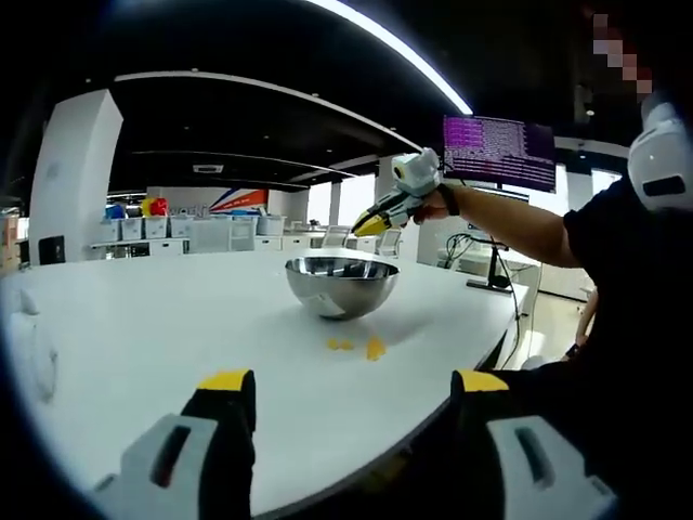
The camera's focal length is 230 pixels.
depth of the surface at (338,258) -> approx. 18.4 inches
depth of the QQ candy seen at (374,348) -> approx. 11.7 inches
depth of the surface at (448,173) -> approx. 39.5 inches
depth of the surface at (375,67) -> approx. 75.7 inches
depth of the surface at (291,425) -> approx. 6.0 inches
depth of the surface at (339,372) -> approx. 9.4 inches
